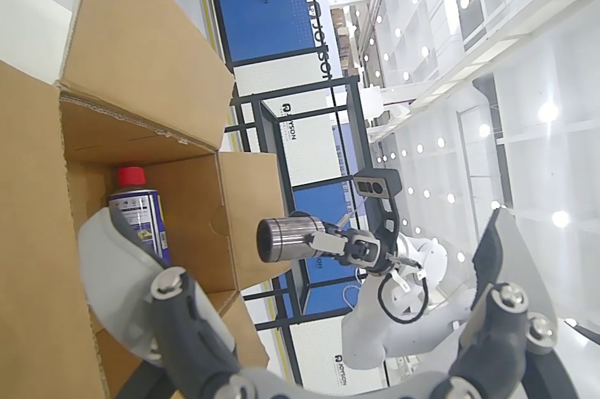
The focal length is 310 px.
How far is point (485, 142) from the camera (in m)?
5.36
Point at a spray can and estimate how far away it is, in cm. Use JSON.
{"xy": [140, 204], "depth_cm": 41.7}
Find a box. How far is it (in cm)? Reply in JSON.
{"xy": [142, 92], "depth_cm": 26.7}
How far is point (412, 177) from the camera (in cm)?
697.5
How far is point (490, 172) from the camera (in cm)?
534.8
